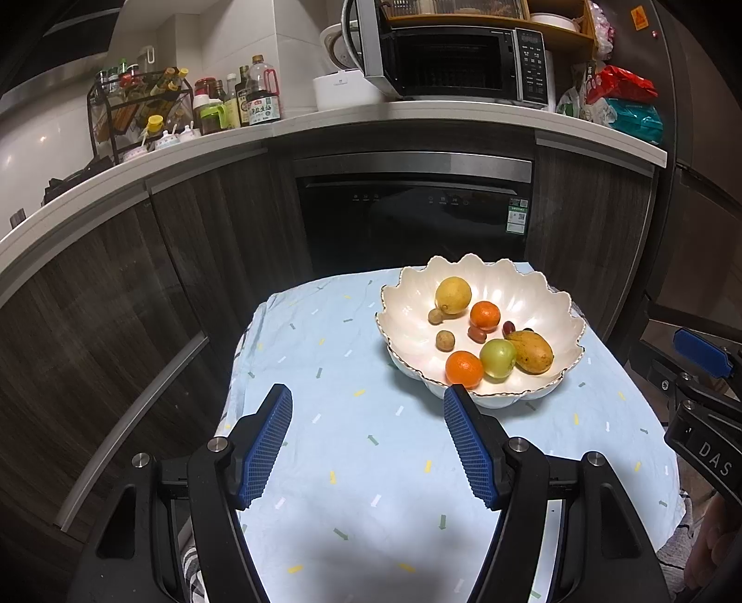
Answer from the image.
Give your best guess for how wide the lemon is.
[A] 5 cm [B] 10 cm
[A] 5 cm
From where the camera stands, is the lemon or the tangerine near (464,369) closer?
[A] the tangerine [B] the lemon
[A] the tangerine
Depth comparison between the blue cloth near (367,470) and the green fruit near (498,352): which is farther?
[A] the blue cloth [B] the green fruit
[B] the green fruit
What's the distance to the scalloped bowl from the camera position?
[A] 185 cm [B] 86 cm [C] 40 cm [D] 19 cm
[C] 40 cm
